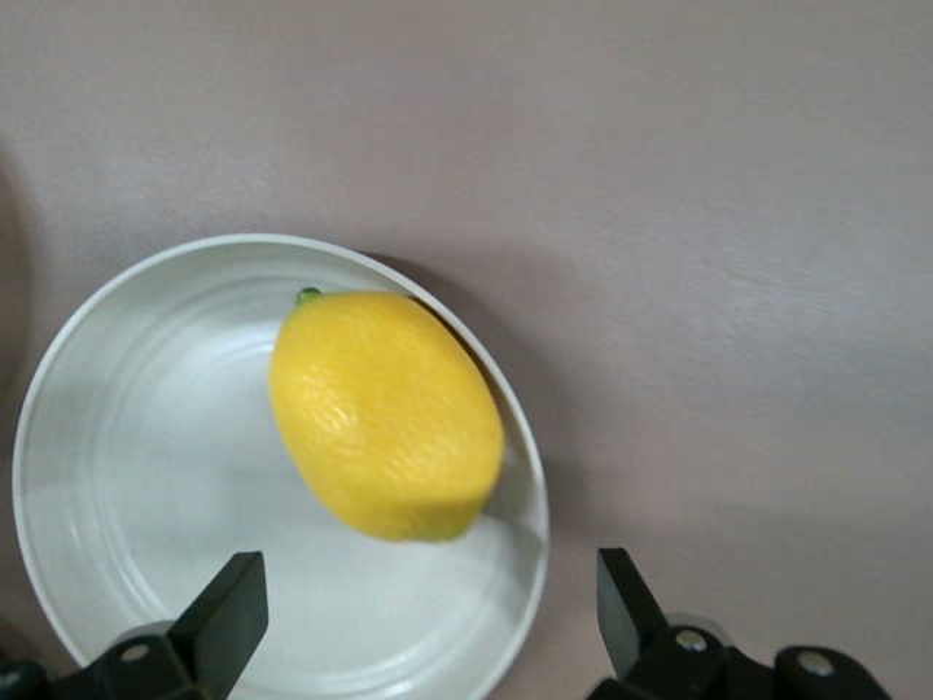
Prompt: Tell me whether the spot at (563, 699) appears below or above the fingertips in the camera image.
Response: below

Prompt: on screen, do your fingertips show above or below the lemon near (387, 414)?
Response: below

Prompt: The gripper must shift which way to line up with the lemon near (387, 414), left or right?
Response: left

